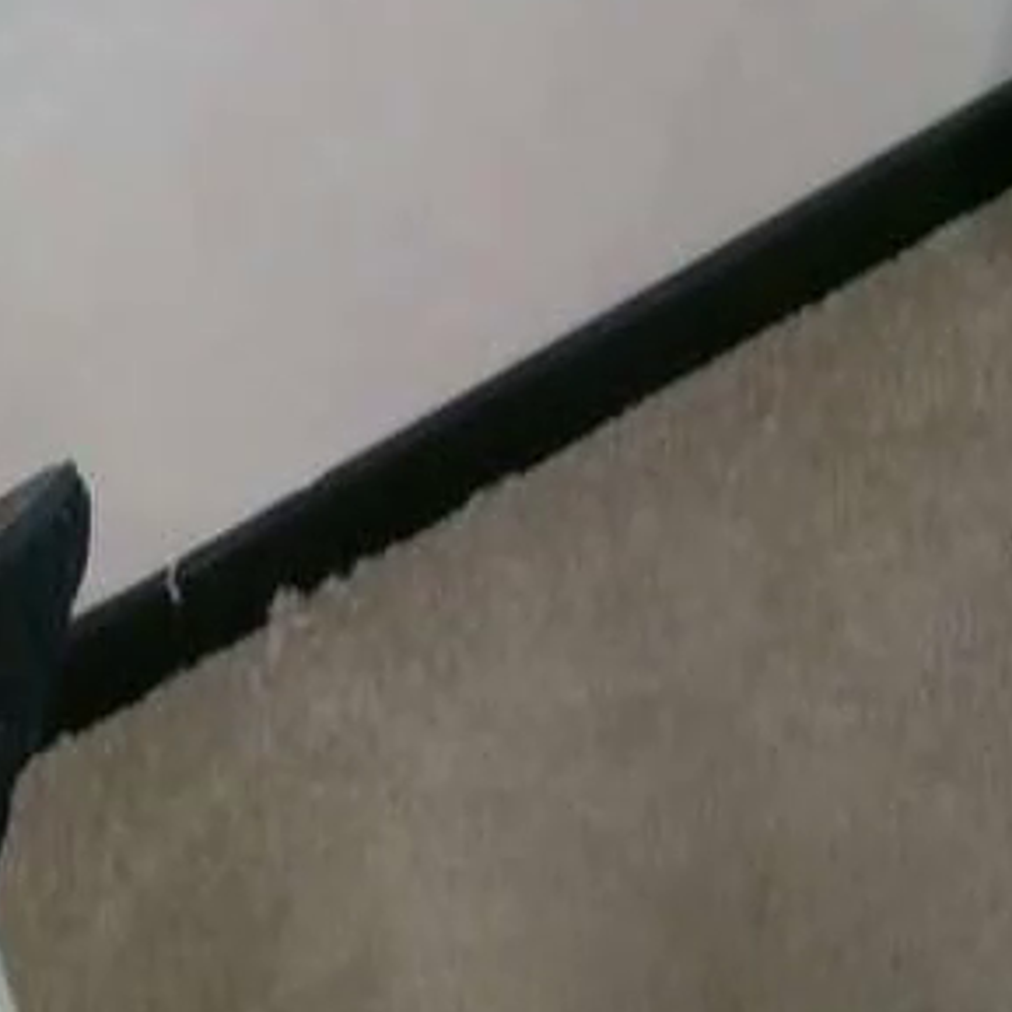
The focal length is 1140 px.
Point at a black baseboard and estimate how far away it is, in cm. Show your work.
Position in the image: (1003, 138)
Edge pixels: (621, 306), (667, 384)
Span in pixels = √((667 − 621)² + (384 − 306)²) = 91 px
Physical span ≈ 4.8 cm
Depth = focal length × physical span ÷ span in pixels = 1140 × 4.8 ÷ 91 = 60.1 cm
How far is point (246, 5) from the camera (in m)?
0.47
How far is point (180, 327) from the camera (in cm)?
53.0
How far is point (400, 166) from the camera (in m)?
0.53
